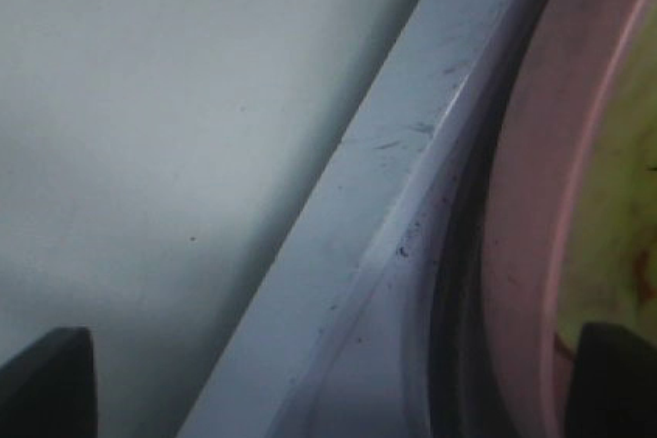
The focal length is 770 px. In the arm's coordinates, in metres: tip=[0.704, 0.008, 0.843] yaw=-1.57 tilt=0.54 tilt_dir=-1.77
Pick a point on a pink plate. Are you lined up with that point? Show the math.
Pink plate: at (590, 17)
Going straight down, the gripper lands at: (140, 166)
Gap right in the image ≈ 0.074 m
Gap up in the image ≈ 0.042 m
Image right, in the arm's axes = (cos(yaw), sin(yaw)) = (cos(-1.57), sin(-1.57)) = (0.001, -1.000)
Image up, in the arm's axes = (-sin(yaw), cos(yaw)) = (1.000, 0.001)
Move = gap right * image right + gap up * image up = 0.074 * (0.001, -1.000) + 0.042 * (1.000, 0.001) = (0.042, -0.074) m
New position = tip + move = (0.704, 0.008) + (0.042, -0.074) = (0.746, -0.066) m
Length of the move = sqrt(0.042^2 + (-0.074)^2) = 0.085 m
Lined up (within 0.02 m)? 0.085 >= 0.02, so no
